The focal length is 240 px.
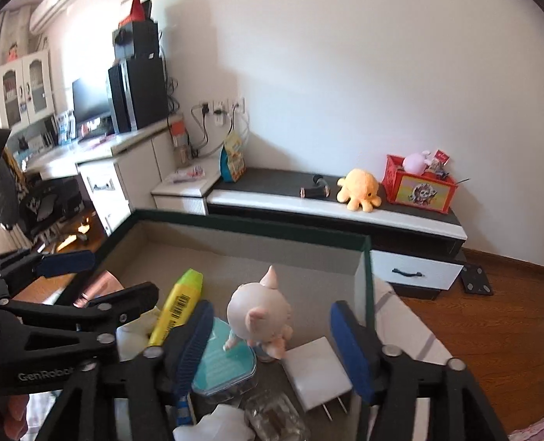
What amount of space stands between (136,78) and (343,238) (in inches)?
44.93

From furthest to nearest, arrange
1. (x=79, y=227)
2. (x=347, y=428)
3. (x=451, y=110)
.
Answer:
1. (x=79, y=227)
2. (x=451, y=110)
3. (x=347, y=428)

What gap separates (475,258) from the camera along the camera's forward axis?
3.893 ft

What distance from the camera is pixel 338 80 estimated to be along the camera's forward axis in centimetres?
93.8

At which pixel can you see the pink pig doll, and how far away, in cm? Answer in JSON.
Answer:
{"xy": [259, 309], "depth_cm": 13.2}

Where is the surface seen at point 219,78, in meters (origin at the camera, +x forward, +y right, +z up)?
(1.045, -0.263, 0.731)

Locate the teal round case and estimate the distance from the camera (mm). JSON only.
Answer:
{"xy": [225, 364], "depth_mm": 141}

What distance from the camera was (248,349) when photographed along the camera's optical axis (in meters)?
0.149

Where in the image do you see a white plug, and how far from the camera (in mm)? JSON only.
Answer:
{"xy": [318, 371], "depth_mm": 144}

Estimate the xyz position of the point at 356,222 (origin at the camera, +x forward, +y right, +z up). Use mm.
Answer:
(900, 330, -2)

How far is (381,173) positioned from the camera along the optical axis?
1136 millimetres

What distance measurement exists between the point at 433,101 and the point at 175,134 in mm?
1308

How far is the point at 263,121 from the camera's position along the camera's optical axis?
113.8 centimetres

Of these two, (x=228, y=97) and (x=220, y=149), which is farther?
(x=220, y=149)

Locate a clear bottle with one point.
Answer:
(275, 422)

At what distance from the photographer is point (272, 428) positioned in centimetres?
10.3

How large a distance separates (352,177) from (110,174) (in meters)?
1.012

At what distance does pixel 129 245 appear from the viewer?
0.258m

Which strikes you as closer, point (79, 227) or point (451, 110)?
point (451, 110)

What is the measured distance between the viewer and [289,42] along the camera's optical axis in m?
0.882

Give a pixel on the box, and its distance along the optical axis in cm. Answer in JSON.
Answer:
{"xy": [252, 228], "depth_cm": 24.8}

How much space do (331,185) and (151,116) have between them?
3.105 feet
